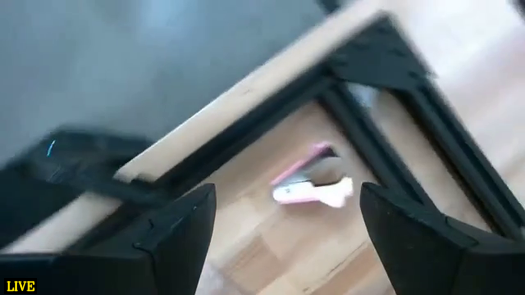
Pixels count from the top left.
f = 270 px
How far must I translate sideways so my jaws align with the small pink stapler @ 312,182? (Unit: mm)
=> right by 23 mm
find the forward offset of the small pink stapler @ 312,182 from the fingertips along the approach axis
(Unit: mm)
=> 83 mm
